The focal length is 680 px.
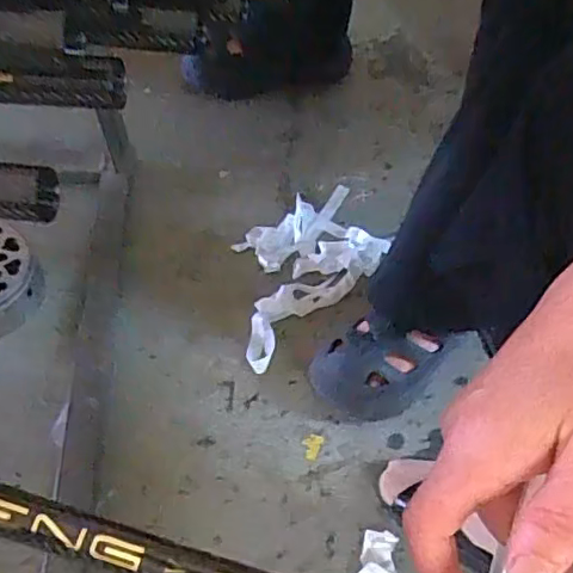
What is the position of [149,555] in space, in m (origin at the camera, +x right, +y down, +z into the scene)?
(-0.046, 0.090, 0.222)

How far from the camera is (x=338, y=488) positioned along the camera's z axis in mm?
724

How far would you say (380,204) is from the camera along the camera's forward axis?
93.0 cm

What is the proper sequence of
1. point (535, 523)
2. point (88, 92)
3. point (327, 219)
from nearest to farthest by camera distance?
point (535, 523), point (88, 92), point (327, 219)

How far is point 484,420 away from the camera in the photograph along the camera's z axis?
233 mm

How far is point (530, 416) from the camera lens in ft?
0.732

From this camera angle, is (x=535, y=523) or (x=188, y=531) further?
(x=188, y=531)

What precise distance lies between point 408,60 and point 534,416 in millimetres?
959

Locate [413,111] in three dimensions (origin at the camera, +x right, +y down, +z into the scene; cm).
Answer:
(19.4, -26.2, 104.2)

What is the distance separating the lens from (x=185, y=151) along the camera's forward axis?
0.942 metres

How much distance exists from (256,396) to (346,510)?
167 millimetres

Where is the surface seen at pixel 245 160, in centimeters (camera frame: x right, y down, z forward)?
(-5.6, -17.3, 96.6)

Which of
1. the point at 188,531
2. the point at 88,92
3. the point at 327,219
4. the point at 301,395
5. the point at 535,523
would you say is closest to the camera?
the point at 535,523

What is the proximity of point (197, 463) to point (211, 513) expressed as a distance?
0.190 ft

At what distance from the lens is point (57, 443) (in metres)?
0.743

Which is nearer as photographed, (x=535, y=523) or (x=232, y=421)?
(x=535, y=523)

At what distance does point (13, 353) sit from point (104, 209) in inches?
8.33

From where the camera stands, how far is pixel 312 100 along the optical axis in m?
1.016

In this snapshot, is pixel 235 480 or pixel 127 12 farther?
pixel 235 480

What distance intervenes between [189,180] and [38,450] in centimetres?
39.9

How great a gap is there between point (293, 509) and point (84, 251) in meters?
0.402

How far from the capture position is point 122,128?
89.9 centimetres

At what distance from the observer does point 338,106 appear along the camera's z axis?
102.8cm
